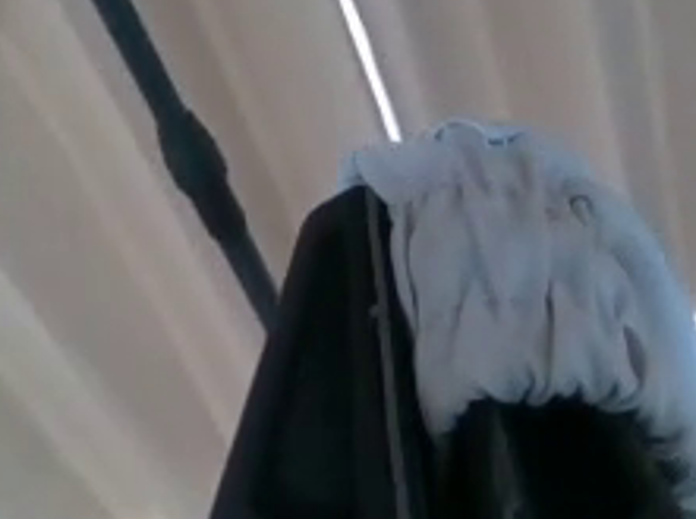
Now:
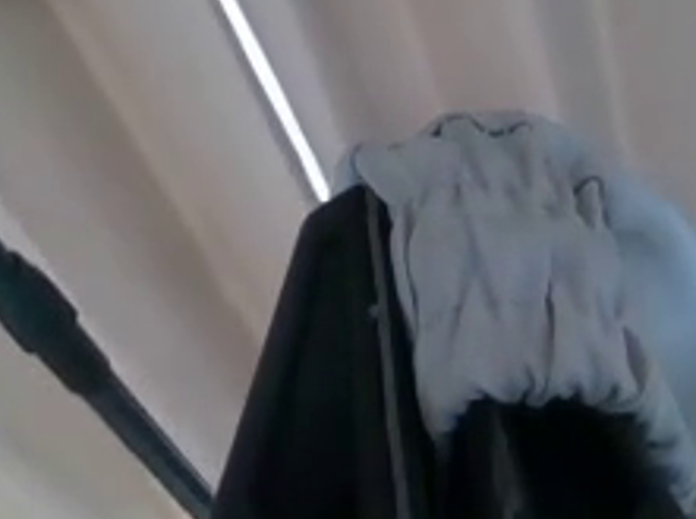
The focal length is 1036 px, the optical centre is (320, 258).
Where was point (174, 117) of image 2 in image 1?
[277, 65]
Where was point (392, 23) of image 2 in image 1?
out of view
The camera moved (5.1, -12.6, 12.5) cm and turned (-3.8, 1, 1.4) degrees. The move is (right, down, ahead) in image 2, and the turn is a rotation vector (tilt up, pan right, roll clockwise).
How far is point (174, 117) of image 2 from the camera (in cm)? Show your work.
Match in image 1: (277, 65)
Lens distortion: small
Corrected for the turn = (277, 65) rotated by (3.8, -1, -1.4) degrees = (252, -6)
Shift in y = -6 − 117 = -123 px
Pixels from centre = -6 − 258 = -264 px
Depth = (focal length × move down − pixels from centre × move ahead) ÷ shift = (1036 × (-12.6) − (-264) × 12.5) ÷ (-123) = (-13053.6 − (-3300)) ÷ (-123) = -9753.6 ÷ (-123) = 79.3 cm
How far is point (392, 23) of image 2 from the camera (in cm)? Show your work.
Match in image 1: out of view, so can't triangulate
Estimated depth ≈ 77.4 cm
